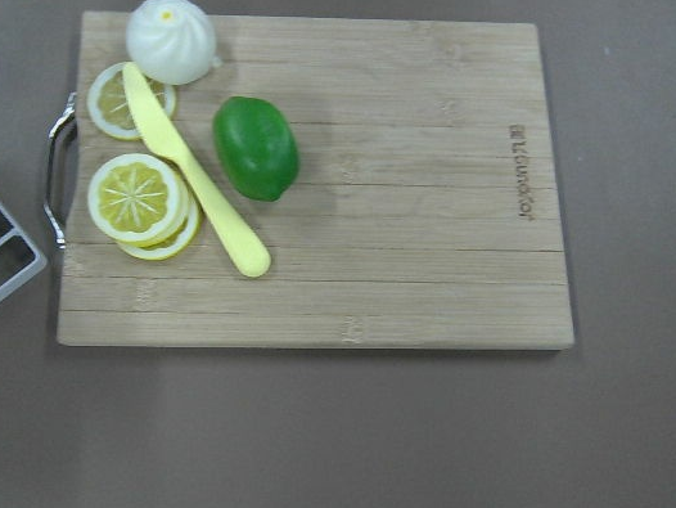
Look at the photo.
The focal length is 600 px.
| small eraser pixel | not visible |
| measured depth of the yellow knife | 39.4 cm |
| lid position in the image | not in the image |
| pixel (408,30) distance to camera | 45.0 cm |
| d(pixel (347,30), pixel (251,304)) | 21.5 cm |
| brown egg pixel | brown egg not visible |
